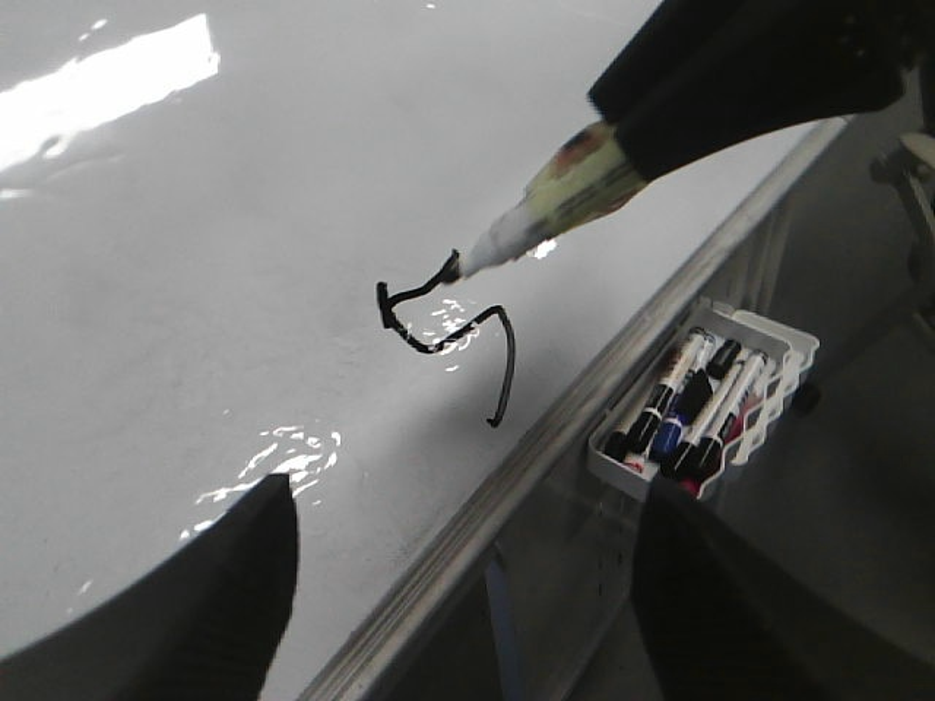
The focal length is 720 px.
(1) how far is the marker pen near (703, 466) in front of gripper along the direction its pointing
Solution: 33.5 centimetres
(2) For alignment with the marker pen near (703, 466), what lateral step should the arm take?
Solution: right: 16.8 centimetres
